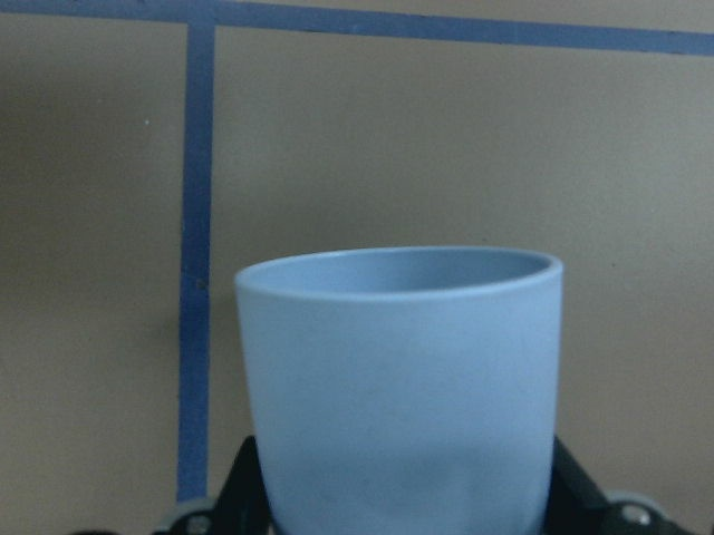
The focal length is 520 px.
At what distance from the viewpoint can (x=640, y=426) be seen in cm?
20.2

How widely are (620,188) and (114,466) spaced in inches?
8.48

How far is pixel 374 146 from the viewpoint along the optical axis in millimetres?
196

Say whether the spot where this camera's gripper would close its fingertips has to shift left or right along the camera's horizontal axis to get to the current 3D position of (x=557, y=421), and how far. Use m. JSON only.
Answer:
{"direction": "right", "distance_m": 0.063}

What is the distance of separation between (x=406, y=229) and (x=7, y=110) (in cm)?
14.5

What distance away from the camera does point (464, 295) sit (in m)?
0.130

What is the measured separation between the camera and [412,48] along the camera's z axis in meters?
0.201

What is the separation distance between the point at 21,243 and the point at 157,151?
0.055 meters

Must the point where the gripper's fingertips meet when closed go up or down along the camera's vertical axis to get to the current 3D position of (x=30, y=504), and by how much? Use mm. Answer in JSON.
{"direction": "down", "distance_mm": 19}

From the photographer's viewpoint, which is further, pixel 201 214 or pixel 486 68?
pixel 486 68

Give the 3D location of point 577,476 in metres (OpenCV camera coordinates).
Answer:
(0.053, 0.050, 0.124)

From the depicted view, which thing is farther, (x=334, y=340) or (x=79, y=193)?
(x=79, y=193)

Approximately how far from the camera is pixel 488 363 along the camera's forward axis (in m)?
0.137

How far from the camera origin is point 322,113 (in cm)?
19.4

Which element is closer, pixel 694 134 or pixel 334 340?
pixel 334 340

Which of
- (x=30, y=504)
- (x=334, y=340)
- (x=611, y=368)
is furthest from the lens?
(x=611, y=368)

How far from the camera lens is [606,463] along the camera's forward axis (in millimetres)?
199

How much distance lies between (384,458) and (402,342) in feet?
0.101

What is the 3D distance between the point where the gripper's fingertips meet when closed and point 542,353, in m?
0.057

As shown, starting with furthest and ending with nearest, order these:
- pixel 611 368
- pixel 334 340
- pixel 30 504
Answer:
pixel 611 368 > pixel 30 504 > pixel 334 340

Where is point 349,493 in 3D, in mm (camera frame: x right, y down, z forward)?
(-2, 57, 131)

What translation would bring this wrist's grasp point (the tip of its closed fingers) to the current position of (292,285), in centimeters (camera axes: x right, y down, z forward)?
(-3.5, -5.2, 2.0)

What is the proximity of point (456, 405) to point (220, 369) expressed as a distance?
0.088 m

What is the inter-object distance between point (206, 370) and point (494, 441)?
98mm

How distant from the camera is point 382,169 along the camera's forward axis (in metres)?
0.195

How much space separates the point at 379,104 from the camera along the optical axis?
0.648 ft

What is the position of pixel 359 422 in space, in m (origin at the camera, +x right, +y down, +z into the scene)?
(0.000, 0.038, 0.128)
